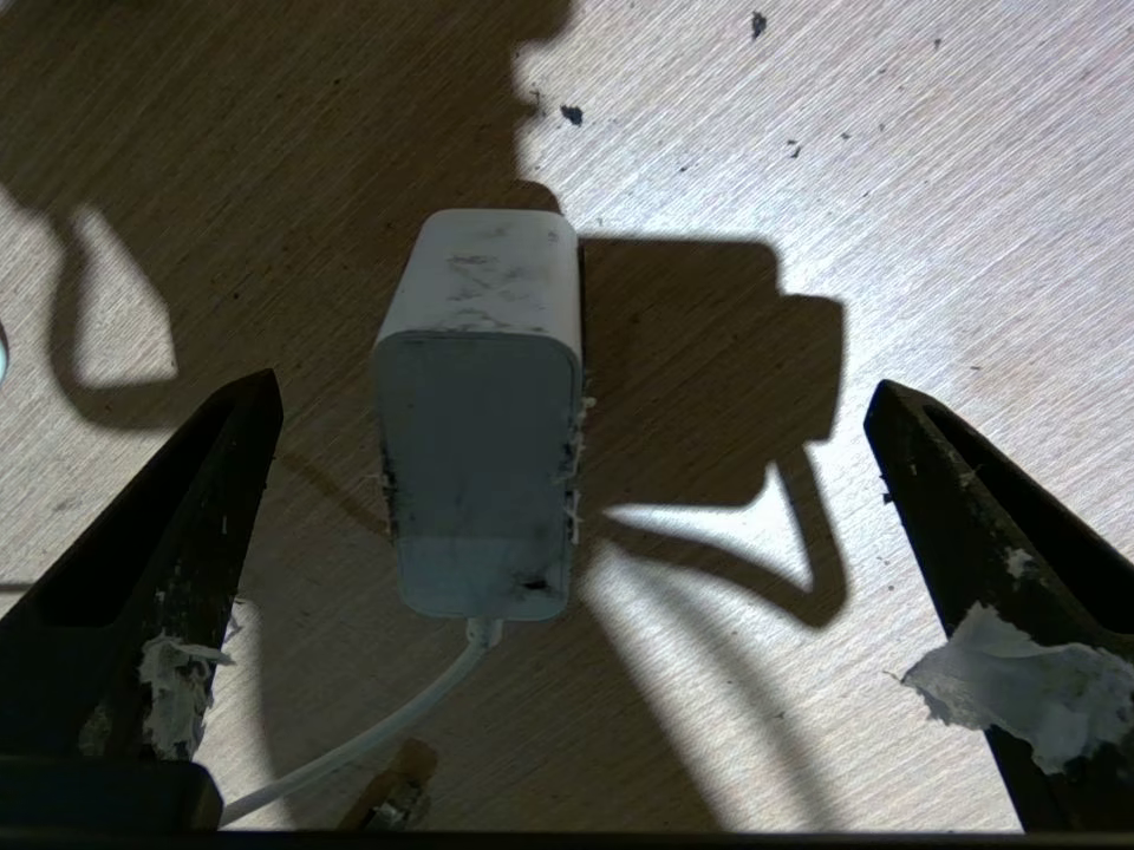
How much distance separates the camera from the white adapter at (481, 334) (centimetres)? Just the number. 10.1
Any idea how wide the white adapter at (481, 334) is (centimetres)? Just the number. 2.8
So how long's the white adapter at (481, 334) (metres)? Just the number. 0.069
